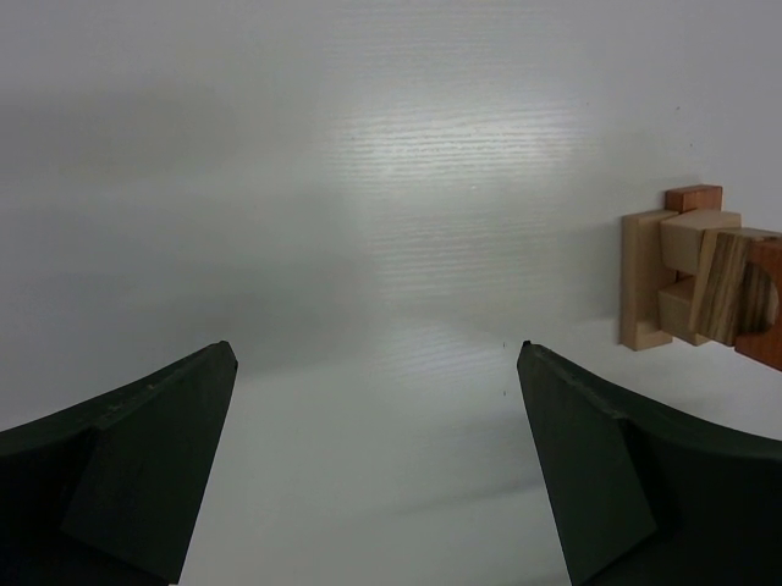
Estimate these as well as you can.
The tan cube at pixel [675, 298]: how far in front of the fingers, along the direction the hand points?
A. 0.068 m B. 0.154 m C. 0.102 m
C.

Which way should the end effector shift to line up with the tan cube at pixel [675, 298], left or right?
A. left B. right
B.

